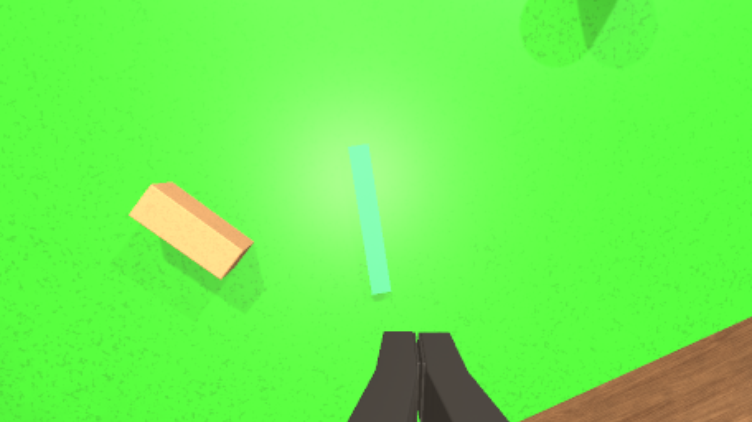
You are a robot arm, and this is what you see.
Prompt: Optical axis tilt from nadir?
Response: roughly 8 degrees

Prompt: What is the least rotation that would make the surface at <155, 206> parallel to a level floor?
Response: roughly 0 degrees

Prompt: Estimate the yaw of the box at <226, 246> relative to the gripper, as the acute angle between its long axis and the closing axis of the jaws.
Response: roughly 38 degrees

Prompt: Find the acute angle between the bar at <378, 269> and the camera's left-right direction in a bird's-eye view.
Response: roughly 81 degrees

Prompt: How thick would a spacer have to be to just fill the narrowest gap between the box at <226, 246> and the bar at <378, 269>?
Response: roughly 82 mm

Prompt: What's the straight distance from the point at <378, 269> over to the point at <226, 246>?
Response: roughly 110 mm

